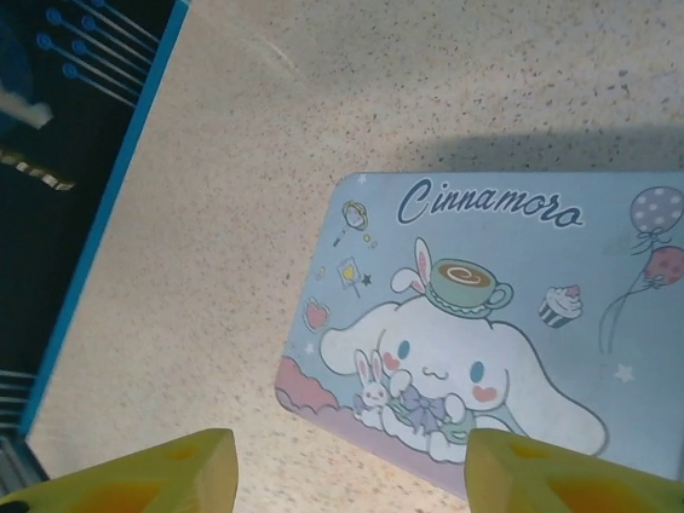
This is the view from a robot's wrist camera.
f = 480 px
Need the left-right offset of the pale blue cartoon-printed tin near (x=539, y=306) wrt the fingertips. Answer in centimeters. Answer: right by 7.0 centimeters
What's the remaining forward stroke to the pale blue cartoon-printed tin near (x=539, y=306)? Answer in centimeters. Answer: 8.2 centimeters
